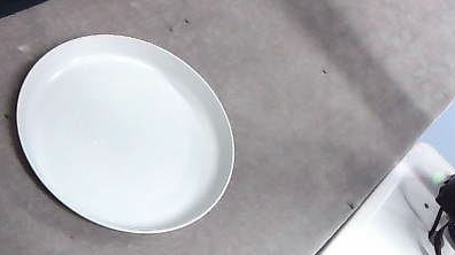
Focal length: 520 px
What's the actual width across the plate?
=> 0.188 meters
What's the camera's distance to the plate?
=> 0.451 meters
